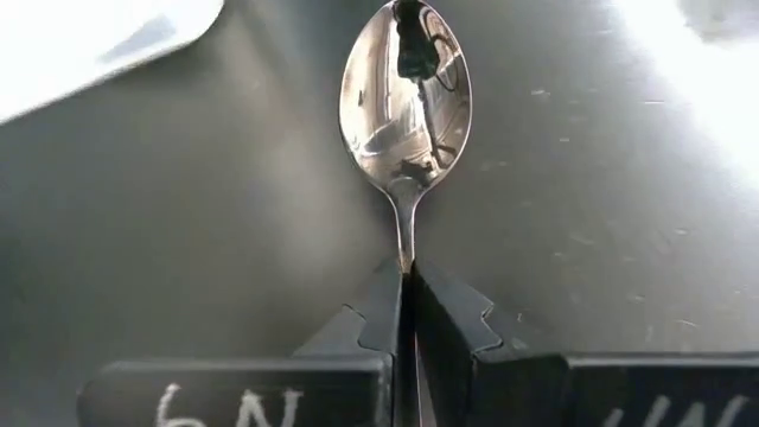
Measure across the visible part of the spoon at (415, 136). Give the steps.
Physical size ≈ 3.7 cm
Edges: (343, 136), (467, 136)
Size in pixels = 467 - 343 = 124 px
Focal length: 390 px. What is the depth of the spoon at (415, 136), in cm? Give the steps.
Depth = focal length · physical size / size in pixels = 390 · 3.7 / 124 = 11.6 cm
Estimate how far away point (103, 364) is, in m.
0.138
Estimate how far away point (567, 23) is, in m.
0.161
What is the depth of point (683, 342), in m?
0.136
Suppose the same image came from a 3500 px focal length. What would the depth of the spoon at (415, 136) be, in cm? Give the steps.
Depth = focal length · physical size / size in pixels = 3500 · 3.7 / 124 = 104.4 cm
